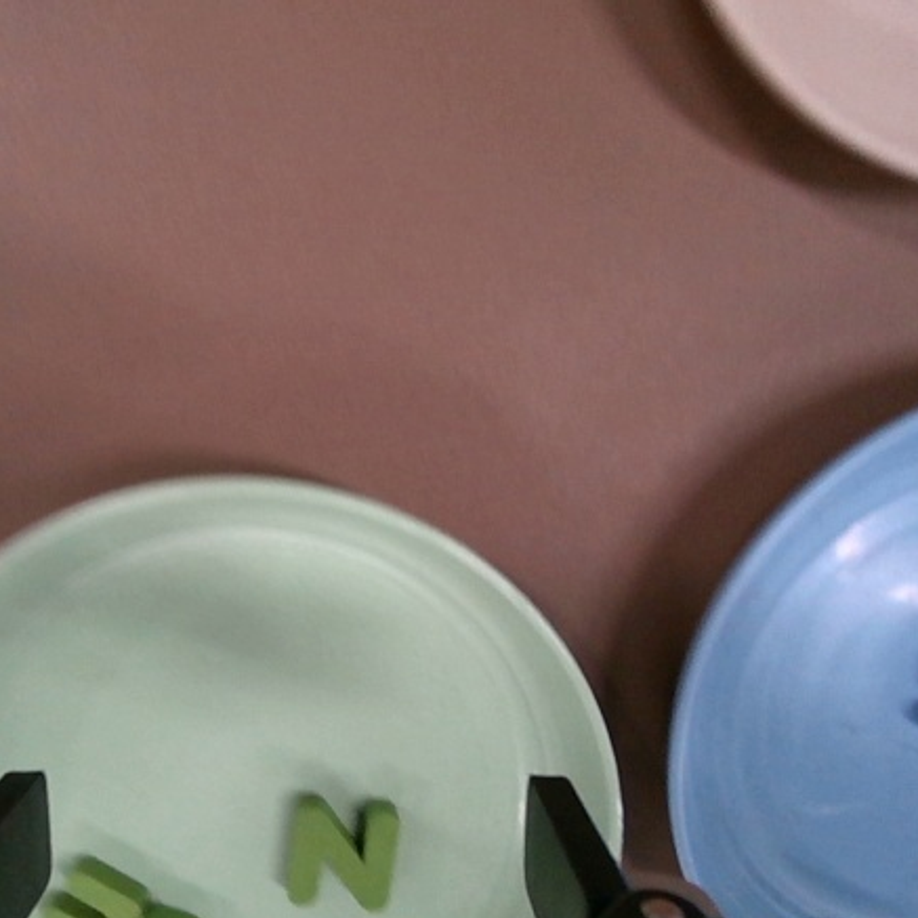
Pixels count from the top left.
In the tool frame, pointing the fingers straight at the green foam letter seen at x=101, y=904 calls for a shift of 5.7 cm left and 5.5 cm down.
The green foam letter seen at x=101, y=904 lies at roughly 23.1 cm from the camera.
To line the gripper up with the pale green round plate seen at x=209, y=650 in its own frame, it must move 1.9 cm up.
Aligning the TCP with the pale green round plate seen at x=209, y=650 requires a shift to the left.
